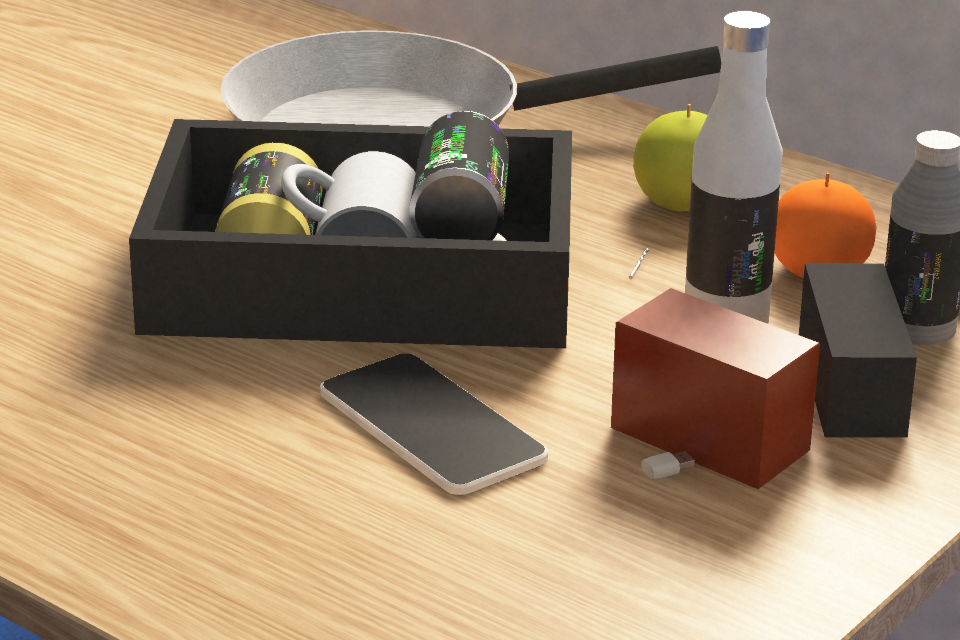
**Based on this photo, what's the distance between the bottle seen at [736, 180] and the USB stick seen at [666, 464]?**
0.21 meters

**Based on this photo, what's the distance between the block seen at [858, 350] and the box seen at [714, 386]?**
0.11 meters

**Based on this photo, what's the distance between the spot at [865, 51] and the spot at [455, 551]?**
0.87 meters

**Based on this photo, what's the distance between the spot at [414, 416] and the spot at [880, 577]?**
0.33 meters

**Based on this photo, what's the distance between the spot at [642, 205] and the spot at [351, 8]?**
0.74 meters

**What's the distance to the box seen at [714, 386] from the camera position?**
1.49 meters

